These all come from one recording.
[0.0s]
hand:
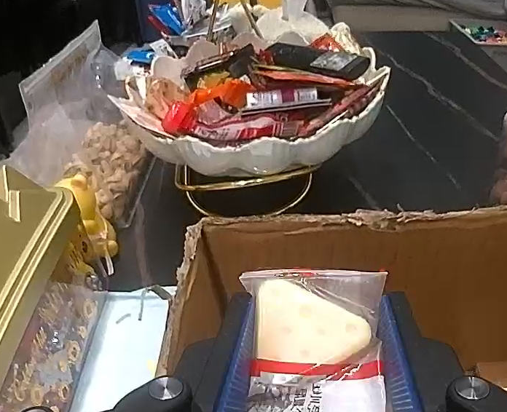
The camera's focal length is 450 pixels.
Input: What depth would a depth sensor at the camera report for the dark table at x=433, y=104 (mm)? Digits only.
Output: 606
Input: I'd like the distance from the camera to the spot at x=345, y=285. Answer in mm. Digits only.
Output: 124
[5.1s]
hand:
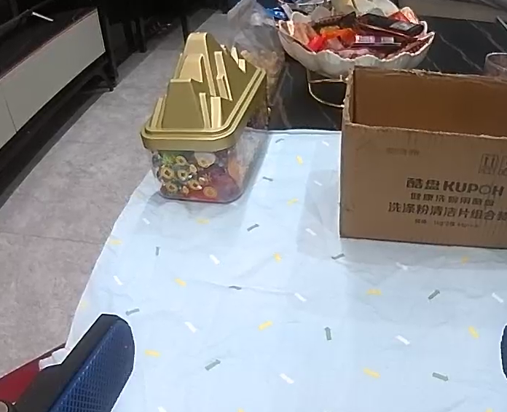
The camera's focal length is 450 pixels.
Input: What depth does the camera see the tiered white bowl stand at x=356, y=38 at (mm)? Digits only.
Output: 697
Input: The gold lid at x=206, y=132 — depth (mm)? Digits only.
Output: 519
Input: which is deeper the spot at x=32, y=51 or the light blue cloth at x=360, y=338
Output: spot at x=32, y=51
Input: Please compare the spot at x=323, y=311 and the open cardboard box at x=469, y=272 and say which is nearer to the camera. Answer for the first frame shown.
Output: spot at x=323, y=311
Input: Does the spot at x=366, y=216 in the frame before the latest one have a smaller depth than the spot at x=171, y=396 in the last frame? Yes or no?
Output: yes
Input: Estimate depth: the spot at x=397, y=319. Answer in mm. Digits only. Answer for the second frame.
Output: 413
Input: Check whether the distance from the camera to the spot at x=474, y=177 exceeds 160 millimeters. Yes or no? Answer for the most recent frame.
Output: yes
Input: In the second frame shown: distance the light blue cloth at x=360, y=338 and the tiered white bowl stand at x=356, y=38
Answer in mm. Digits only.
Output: 507
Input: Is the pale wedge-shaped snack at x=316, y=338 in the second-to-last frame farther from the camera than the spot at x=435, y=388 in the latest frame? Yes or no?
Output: no
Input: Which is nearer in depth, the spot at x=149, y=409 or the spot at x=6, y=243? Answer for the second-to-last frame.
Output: spot at x=149, y=409
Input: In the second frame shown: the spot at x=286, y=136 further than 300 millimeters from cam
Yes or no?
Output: yes
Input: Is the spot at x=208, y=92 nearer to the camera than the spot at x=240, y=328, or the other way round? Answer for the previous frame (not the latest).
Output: spot at x=240, y=328
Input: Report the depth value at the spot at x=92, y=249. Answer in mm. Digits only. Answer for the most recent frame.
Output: 1154
